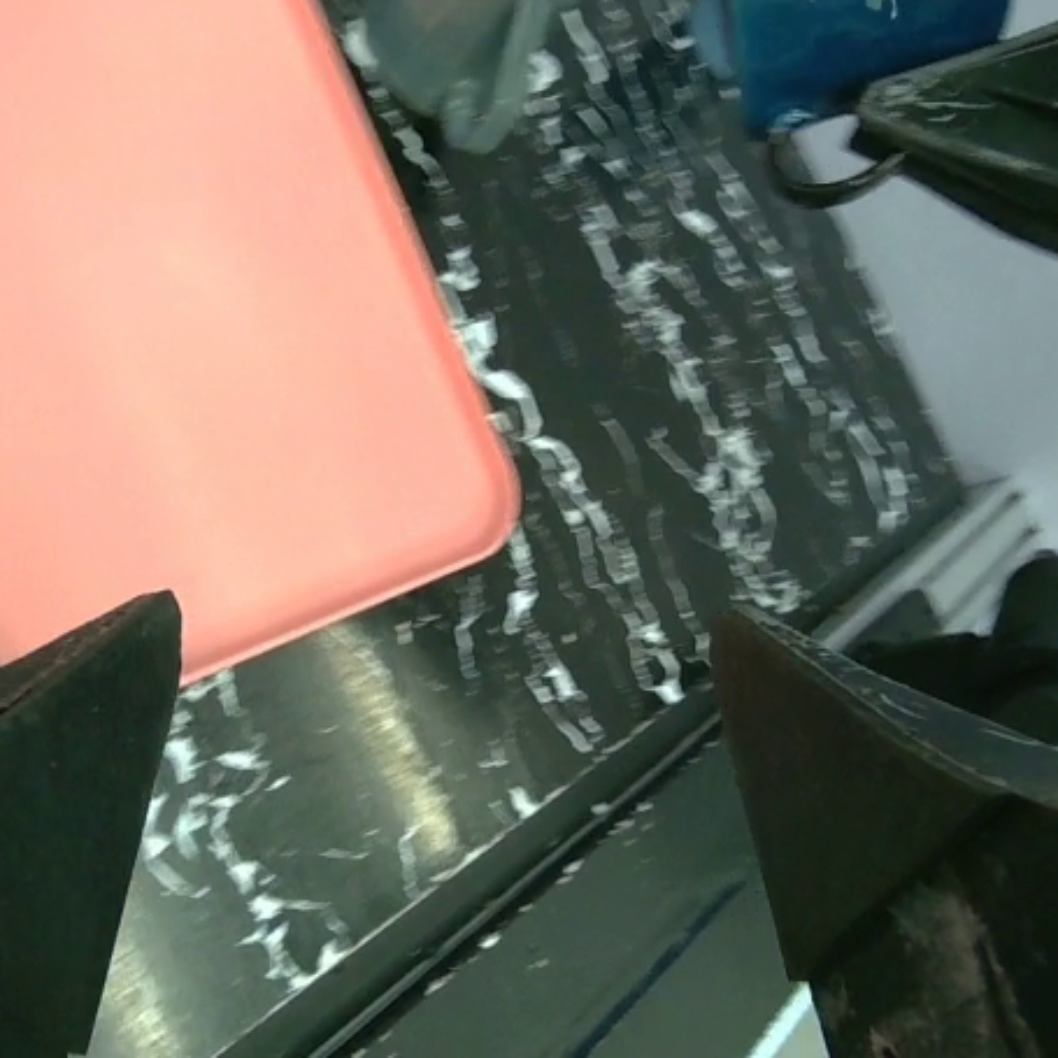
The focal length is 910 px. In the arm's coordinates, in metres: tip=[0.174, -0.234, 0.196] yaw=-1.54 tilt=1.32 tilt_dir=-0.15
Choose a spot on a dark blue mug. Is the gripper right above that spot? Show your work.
Dark blue mug: at (801, 24)
Where the gripper would land: (122, 746)
Gap right in the image ≈ 0.124 m
Gap up in the image ≈ 0.214 m
Image right, in the arm's axes = (cos(yaw), sin(yaw)) = (cos(-1.54), sin(-1.54)) = (0.031, -1.000)
Image up, in the arm's axes = (-sin(yaw), cos(yaw)) = (1.000, 0.031)
Move = gap right × image right + gap up × image up = 0.124 × (0.031, -1.000) + 0.214 × (1.000, 0.031) = (0.218, -0.117) m
Goal = tip + move = (0.174, -0.234) + (0.218, -0.117) = (0.392, -0.351) m
Distance to move = √(0.218² + (-0.117)²) = 0.247 m
Lined up (within 0.02 m)? 0.247 ≥ 0.02, so no
